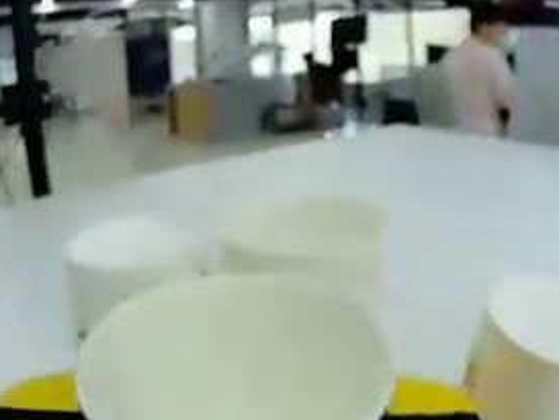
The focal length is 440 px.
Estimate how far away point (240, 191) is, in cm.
52.3
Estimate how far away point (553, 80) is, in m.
0.706
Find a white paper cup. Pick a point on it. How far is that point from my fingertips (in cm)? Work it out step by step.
Where the fingertips would meet: at (266, 361), depth: about 12.8 cm
White paper cup: at (324, 238), depth: about 16.6 cm
Ahead = object depth - fingertip depth = 16.6 - 12.8 = 3.8 cm
Right of the fingertips: about 2.5 cm
Down from the fingertips: about -3.4 cm
Total distance = sqrt(ahead^2 + right^2 + down^2) = sqrt(3.8^2 + 2.5^2 + (-3.4)^2) = 5.7 cm
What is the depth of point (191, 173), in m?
0.632
